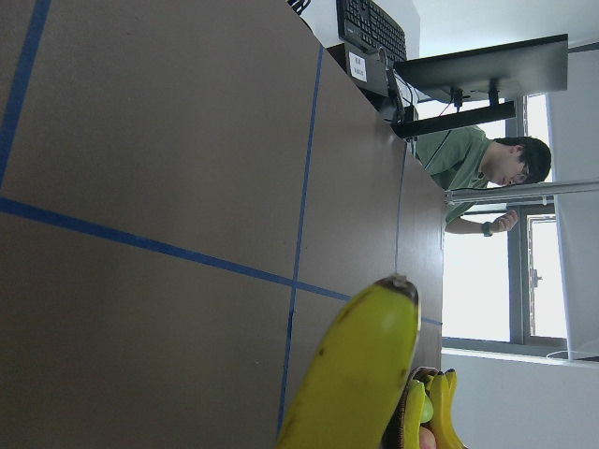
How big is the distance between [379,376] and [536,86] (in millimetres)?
1106

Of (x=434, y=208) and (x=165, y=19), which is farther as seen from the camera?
(x=434, y=208)

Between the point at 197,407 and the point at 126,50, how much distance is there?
359 millimetres

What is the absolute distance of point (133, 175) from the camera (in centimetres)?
39.9

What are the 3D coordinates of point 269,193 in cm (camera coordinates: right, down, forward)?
(-4.0, -4.4, 57.5)

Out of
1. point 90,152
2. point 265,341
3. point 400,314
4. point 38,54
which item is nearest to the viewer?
point 400,314

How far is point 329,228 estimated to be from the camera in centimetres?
71.4

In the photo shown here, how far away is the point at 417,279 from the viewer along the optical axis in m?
1.093

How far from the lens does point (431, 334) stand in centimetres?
117.7

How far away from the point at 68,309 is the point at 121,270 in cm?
5.5

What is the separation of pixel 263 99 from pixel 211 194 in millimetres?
167

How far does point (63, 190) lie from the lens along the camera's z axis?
343 mm

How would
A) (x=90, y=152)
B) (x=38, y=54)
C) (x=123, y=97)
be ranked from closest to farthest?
(x=38, y=54), (x=90, y=152), (x=123, y=97)

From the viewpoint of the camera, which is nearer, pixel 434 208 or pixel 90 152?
pixel 90 152

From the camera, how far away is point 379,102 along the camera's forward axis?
3.484 feet

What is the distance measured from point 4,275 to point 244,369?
0.291m

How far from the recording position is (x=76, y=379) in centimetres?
34.5

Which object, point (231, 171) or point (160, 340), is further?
point (231, 171)

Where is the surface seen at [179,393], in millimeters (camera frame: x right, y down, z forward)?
(-120, 167, 433)

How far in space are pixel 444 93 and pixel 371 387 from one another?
106.6cm

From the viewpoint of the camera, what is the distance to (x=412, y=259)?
1.063 m

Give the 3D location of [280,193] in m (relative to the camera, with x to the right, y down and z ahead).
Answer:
(-0.026, -0.046, 0.598)

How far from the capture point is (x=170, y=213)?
0.433 metres
